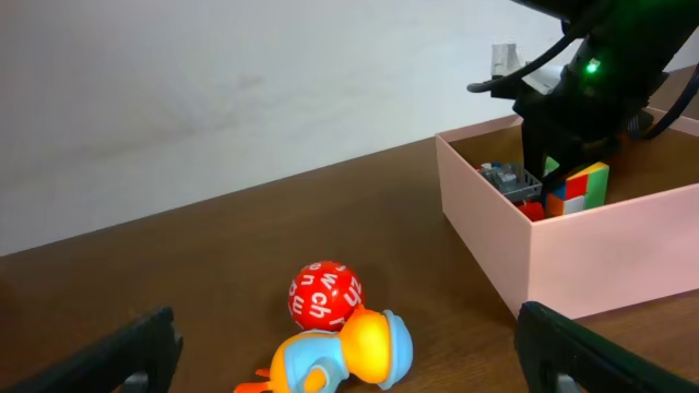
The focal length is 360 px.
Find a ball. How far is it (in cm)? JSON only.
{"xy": [326, 295], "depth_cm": 28.7}
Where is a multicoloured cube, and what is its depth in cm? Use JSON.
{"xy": [581, 194], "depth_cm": 31.8}
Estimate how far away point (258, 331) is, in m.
0.336
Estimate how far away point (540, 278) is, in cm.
24.0
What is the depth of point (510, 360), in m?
0.256
